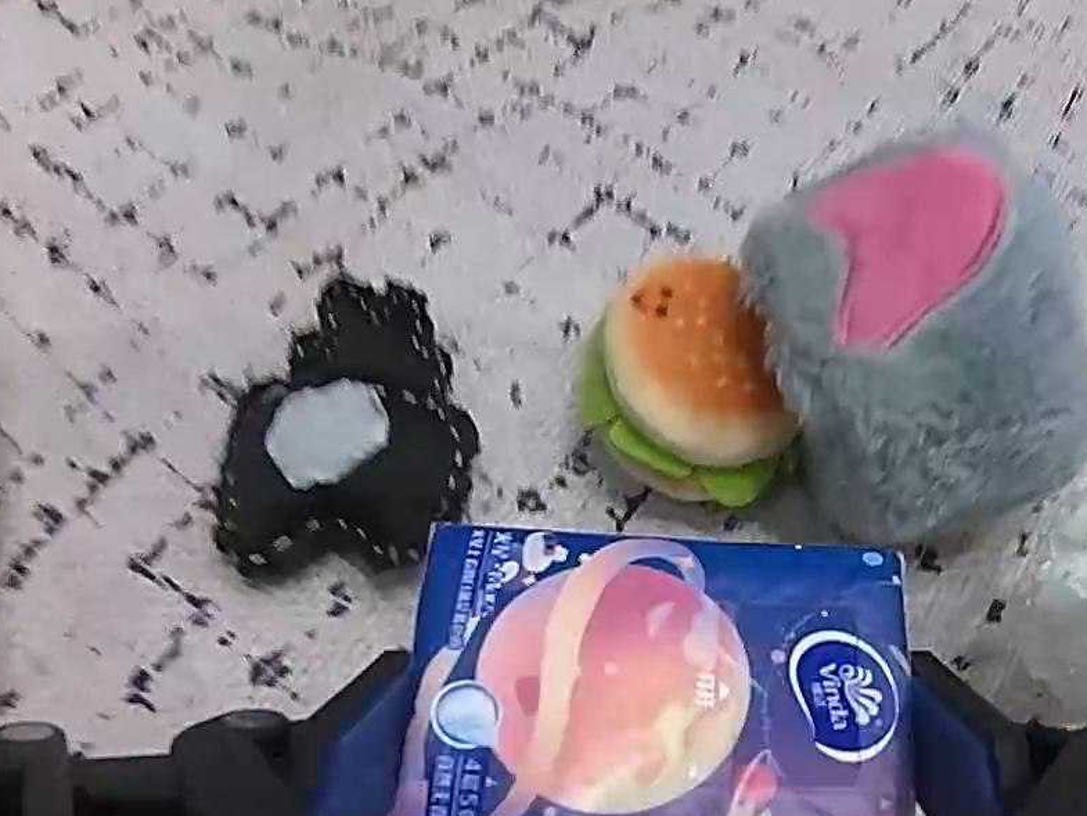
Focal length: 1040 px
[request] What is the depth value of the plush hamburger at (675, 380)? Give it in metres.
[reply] That's 0.21 metres.
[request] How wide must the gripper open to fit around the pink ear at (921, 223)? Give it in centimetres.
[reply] It's about 3 centimetres across.
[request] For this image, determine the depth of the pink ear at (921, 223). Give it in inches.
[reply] I'd estimate 8 inches.
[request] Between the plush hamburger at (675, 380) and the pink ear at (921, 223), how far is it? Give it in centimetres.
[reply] 6 centimetres
